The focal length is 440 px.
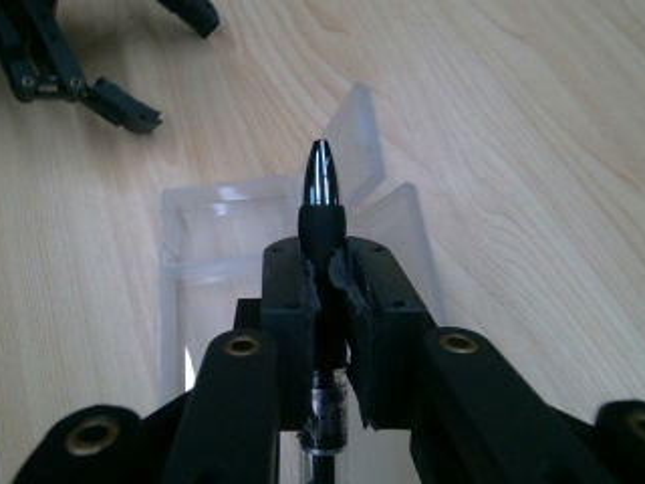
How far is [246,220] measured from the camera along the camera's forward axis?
23.8 cm

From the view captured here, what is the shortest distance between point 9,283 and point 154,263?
8.1 centimetres

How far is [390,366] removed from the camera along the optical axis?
0.076 meters

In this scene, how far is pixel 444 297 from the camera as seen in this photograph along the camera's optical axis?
0.224 metres

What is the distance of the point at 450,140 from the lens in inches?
10.07

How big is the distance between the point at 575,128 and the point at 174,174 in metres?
0.230

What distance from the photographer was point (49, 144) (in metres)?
0.254

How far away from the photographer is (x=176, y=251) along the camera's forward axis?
0.231 m

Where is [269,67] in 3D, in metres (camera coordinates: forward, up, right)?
(0.275, 0.110, -0.034)

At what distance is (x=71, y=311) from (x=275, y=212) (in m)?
0.119

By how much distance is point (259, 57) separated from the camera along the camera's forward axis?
278mm

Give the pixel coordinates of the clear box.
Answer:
(263,251)

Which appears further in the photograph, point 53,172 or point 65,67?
point 53,172

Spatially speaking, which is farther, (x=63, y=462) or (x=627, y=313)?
(x=627, y=313)

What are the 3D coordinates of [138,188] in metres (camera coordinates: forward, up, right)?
(0.244, 0.031, -0.106)

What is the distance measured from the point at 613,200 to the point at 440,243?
0.311 feet

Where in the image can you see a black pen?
[319, 192]

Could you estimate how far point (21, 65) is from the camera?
0.205m
